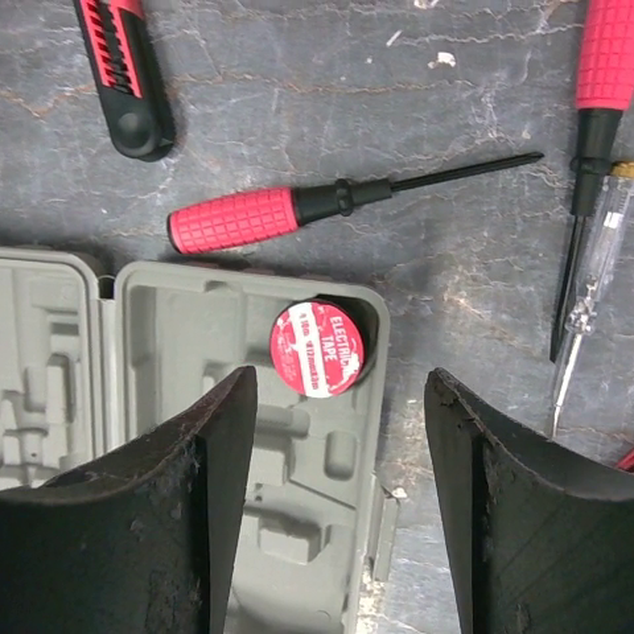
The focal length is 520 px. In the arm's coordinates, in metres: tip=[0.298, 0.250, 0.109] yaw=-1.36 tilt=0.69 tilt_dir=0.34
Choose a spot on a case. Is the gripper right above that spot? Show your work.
Case: pixel (50, 370)
Going straight down, the gripper lands at: (355, 330)
Offset right in the image ≈ -0.146 m
Offset up in the image ≈ -0.025 m
Image right, in the arm's axes = (cos(yaw), sin(yaw)) = (cos(-1.36), sin(-1.36)) = (0.209, -0.978)
Image up, in the arm's axes = (-sin(yaw), cos(yaw)) = (0.978, 0.209)
Move = offset right × image right + offset up × image up = -0.146 × (0.209, -0.978) + (-0.025) × (0.978, 0.209) = (-0.055, 0.138) m
Goal = tip + move = (0.298, 0.250) + (-0.055, 0.138) = (0.243, 0.388) m
Length of the move = √((-0.055)² + 0.138²) = 0.149 m
Lined up (within 0.02 m)? 0.149 ≥ 0.02, so no
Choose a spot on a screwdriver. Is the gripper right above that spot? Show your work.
Screwdriver: pixel (250, 217)
Going straight down, the gripper lands at: (355, 330)
Offset right in the image ≈ -0.045 m
Offset up in the image ≈ 0.045 m
Image right, in the arm's axes = (cos(yaw), sin(yaw)) = (cos(-1.36), sin(-1.36)) = (0.209, -0.978)
Image up, in the arm's axes = (-sin(yaw), cos(yaw)) = (0.978, 0.209)
Move = offset right × image right + offset up × image up = -0.045 × (0.209, -0.978) + 0.045 × (0.978, 0.209) = (0.035, 0.053) m
Goal = tip + move = (0.298, 0.250) + (0.035, 0.053) = (0.333, 0.303) m
Length of the move = √(0.035² + 0.053²) = 0.064 m
Lined up (within 0.02 m)? 0.064 ≥ 0.02, so no
